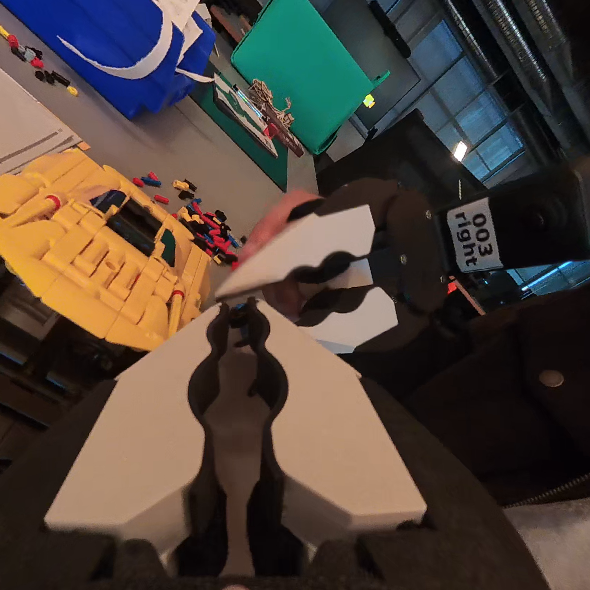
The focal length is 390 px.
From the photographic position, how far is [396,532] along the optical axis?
0.062 metres

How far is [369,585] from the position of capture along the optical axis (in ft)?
0.162

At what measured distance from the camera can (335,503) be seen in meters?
0.064

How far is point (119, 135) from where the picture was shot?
1.267ft

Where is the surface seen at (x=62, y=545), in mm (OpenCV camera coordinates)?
(-36, 39, 52)

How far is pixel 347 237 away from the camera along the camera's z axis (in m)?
0.205

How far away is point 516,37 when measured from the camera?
217.38 inches

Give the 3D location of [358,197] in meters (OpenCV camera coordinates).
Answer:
(0.030, -0.049, 0.215)

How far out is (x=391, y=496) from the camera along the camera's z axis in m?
0.067

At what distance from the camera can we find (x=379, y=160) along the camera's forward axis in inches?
55.34

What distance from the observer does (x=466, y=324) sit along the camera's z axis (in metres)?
0.429

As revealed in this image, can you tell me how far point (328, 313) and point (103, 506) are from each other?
5.52 inches

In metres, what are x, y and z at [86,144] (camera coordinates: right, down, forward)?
(-0.181, -0.126, 0.326)

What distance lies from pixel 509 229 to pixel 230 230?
0.292 meters
